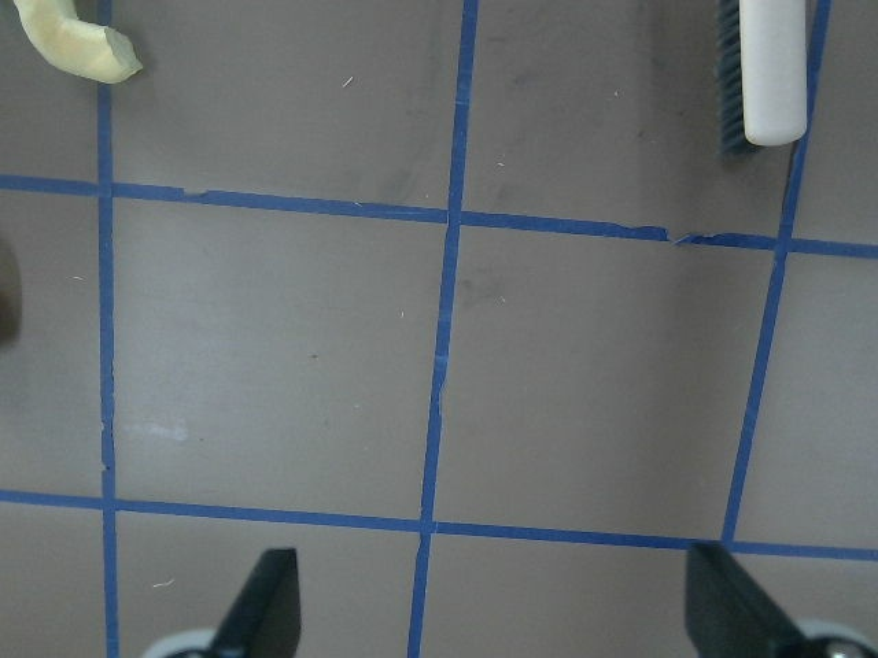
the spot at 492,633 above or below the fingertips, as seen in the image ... Below.
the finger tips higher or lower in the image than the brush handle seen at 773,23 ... Lower.
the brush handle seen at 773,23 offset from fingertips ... 18 centimetres right, then 21 centimetres up, then 24 centimetres forward.
